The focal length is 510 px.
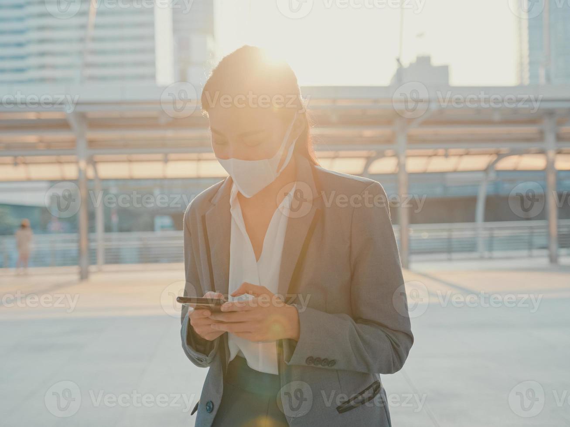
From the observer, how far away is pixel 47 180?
14349 millimetres

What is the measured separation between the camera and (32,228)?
16.0m

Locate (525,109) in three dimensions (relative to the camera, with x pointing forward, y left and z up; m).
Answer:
(11.93, -5.56, 2.41)

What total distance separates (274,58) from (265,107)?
17 centimetres

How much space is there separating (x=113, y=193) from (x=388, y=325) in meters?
14.6

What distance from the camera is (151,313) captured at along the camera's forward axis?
25.9ft

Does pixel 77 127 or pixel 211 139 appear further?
pixel 77 127

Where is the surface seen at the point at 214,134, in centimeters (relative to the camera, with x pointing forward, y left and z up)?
(132, 18, 21)

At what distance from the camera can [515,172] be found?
1644 cm

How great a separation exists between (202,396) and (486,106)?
11.1 meters

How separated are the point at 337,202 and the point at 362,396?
0.50m

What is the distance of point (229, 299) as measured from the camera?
1.20 metres

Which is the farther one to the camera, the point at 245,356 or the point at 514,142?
the point at 514,142

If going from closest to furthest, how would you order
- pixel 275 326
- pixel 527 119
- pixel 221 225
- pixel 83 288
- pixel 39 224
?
pixel 275 326 → pixel 221 225 → pixel 83 288 → pixel 527 119 → pixel 39 224

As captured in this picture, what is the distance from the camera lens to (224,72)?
1.34 m

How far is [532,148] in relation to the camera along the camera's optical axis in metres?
13.6

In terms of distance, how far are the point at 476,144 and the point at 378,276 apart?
43.5ft

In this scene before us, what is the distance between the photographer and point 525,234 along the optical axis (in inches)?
639

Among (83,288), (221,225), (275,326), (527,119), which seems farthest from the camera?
(527,119)

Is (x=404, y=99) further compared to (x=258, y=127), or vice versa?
(x=404, y=99)

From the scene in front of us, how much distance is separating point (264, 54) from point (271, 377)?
84 cm

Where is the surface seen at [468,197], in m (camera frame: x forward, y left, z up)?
(19.26, -6.87, 0.61)

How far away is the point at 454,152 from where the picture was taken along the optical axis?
1509 cm
